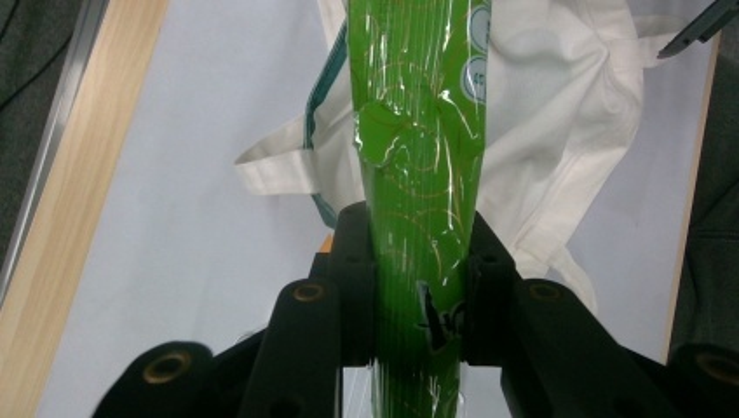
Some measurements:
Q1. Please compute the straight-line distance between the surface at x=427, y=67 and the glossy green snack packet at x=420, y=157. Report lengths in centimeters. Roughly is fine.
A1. 2 centimeters.

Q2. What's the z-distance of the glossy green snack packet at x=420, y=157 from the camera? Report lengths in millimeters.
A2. 78 millimeters.

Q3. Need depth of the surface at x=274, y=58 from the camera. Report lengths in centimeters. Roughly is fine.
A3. 35 centimeters.

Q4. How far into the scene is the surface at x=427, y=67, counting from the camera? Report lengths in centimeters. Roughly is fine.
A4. 8 centimeters.

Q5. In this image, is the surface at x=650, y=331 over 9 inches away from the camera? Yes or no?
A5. Yes.

